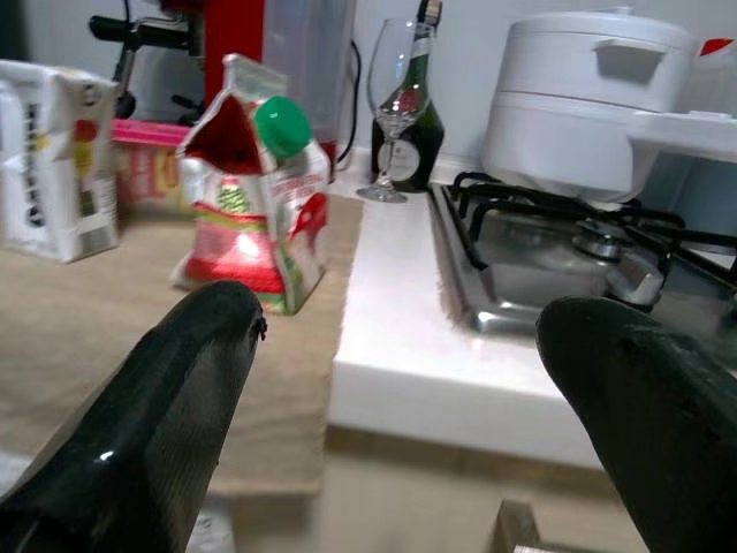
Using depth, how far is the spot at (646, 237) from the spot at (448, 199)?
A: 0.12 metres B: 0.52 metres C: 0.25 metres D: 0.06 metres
C: 0.25 metres
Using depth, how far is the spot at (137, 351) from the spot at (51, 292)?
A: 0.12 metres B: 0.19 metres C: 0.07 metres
B: 0.19 metres
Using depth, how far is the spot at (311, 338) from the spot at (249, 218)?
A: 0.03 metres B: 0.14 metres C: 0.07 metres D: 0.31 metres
C: 0.07 metres
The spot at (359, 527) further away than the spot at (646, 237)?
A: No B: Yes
A: No
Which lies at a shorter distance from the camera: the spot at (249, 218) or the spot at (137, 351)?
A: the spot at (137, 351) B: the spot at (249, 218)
A: the spot at (137, 351)
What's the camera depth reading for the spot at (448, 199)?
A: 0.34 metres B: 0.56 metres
B: 0.56 metres
